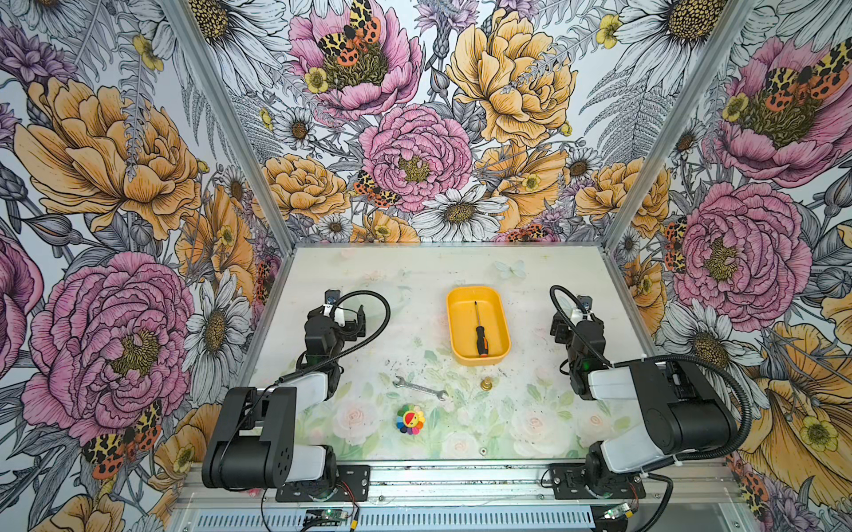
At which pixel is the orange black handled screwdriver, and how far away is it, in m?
(483, 346), 0.945 m
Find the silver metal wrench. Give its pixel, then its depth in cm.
(401, 383), 90.4 cm
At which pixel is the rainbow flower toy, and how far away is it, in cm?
(409, 416), 83.4 cm
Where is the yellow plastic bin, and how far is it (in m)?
(492, 311), 1.056 m
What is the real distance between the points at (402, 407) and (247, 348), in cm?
52.8
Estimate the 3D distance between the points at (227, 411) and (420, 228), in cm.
87.7
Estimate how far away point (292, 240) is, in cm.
126.2
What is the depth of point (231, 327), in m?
0.934
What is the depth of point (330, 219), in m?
1.195
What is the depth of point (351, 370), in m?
0.930
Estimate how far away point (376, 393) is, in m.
0.893
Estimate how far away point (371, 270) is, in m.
1.170
